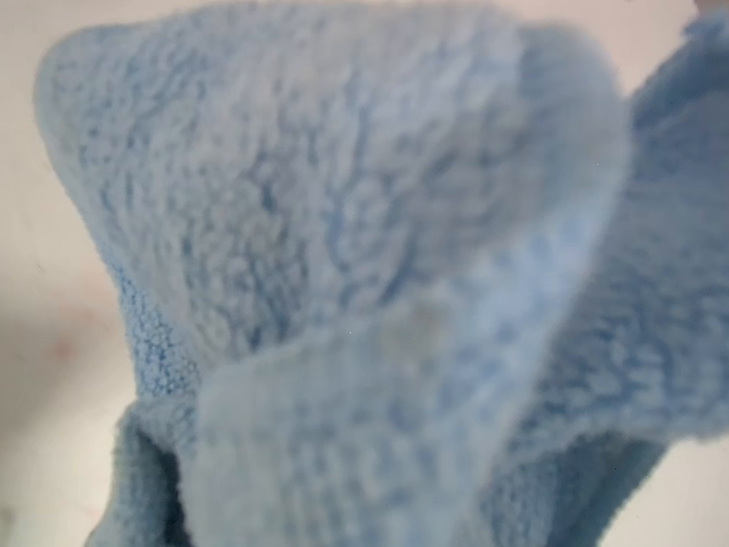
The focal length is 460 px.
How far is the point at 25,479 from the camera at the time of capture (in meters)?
0.15

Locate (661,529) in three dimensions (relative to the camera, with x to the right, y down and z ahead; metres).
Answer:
(0.146, 0.119, 0.241)

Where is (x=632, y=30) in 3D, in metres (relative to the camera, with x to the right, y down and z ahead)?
(0.144, -0.123, 0.270)

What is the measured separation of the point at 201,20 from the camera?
0.225ft

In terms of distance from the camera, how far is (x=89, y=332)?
0.545 feet

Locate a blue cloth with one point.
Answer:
(376, 308)

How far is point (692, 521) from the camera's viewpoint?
0.25m

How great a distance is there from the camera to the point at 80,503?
0.16 metres

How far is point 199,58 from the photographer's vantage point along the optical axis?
66mm

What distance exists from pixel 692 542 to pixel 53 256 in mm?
323

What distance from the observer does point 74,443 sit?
0.16 metres

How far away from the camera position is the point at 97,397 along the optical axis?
0.17 m
